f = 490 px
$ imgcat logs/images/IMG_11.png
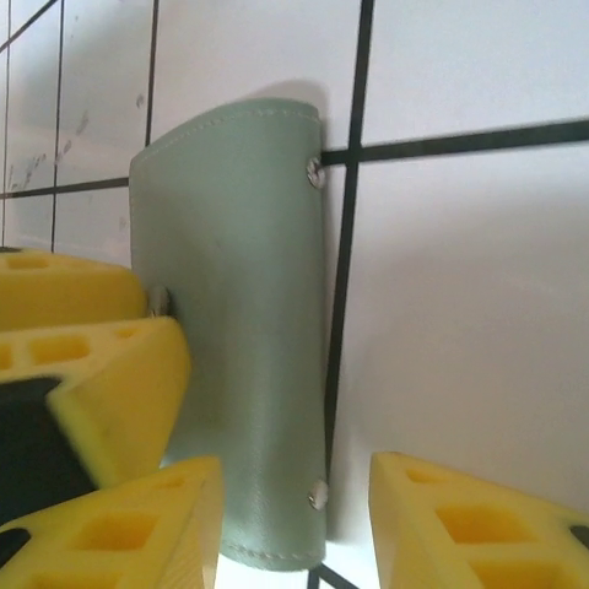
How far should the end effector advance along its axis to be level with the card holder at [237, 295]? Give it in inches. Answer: ~1.4 in
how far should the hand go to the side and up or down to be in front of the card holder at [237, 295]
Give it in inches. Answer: Left 0.5 in, then up 0.9 in
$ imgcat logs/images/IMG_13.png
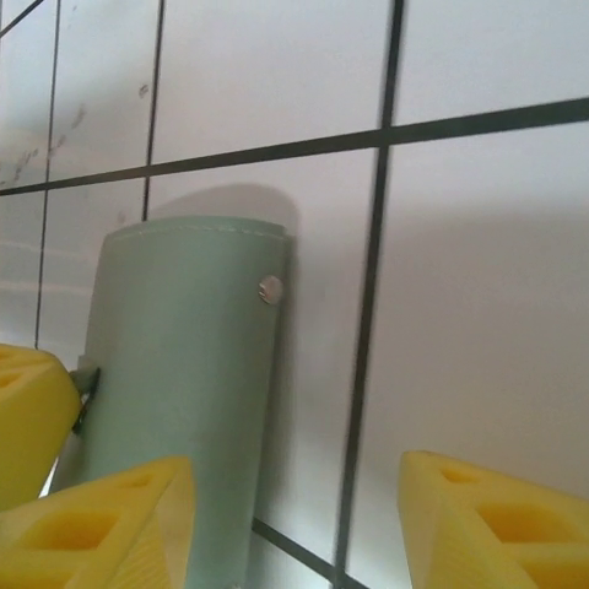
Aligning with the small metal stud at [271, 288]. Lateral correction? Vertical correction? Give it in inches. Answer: Left 0.2 in, then up 0.9 in
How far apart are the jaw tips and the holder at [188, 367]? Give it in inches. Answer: ~1.4 in
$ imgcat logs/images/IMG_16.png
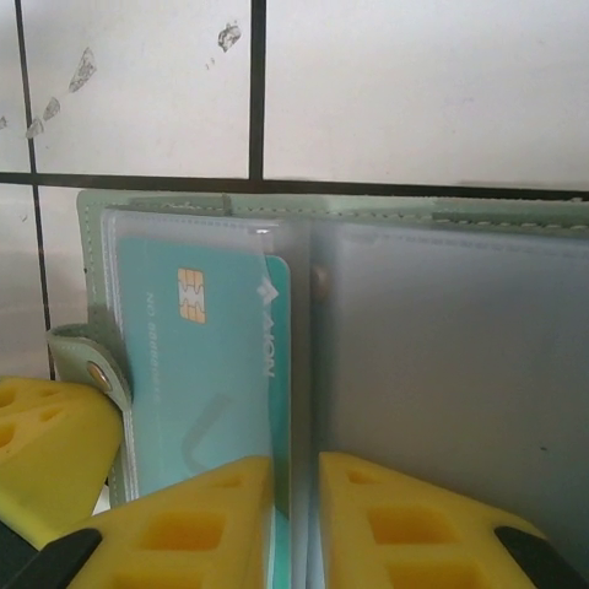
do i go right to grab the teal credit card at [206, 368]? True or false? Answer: False
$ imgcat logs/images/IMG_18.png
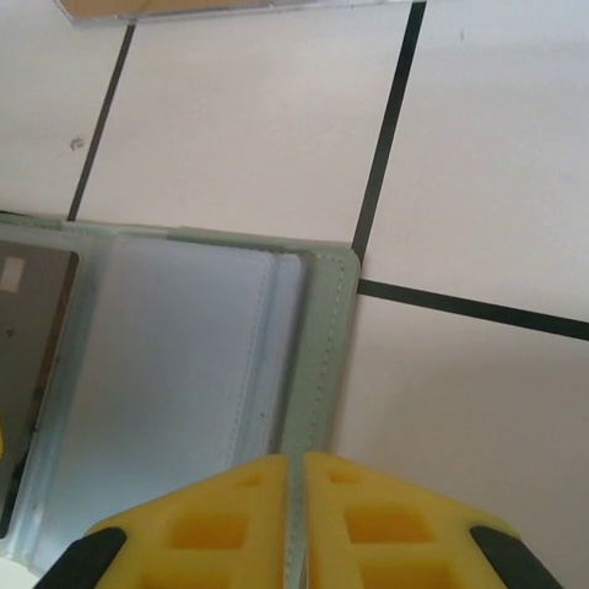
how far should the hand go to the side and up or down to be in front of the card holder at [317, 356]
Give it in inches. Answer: Right 0.2 in, then up 0.2 in
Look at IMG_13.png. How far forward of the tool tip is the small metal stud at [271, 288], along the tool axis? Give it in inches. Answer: ~1.5 in
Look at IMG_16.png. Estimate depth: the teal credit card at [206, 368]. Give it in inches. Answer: ~4.0 in
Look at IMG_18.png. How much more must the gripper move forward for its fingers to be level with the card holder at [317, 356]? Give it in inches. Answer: ~1.4 in
